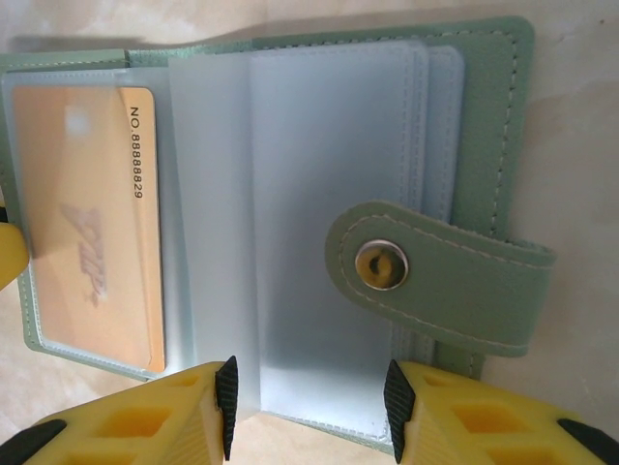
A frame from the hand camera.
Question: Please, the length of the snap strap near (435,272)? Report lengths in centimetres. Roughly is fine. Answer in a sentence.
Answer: The longest side of the snap strap near (435,272) is approximately 5 centimetres.

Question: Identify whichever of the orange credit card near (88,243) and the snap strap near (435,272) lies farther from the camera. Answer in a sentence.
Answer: From the camera's viewpoint, the farther of the orange credit card near (88,243) and the snap strap near (435,272) is the orange credit card.

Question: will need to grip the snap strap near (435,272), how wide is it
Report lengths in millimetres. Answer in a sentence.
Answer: The snap strap near (435,272) measures 23 millimetres across.

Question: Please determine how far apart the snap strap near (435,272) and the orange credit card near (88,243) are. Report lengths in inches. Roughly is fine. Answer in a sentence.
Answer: The distance from the snap strap near (435,272) to the orange credit card near (88,243) is 4 inches.

